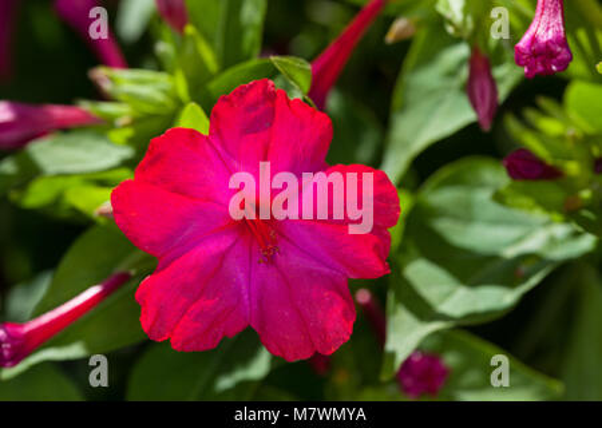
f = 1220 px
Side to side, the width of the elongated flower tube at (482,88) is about 0.2 inches.
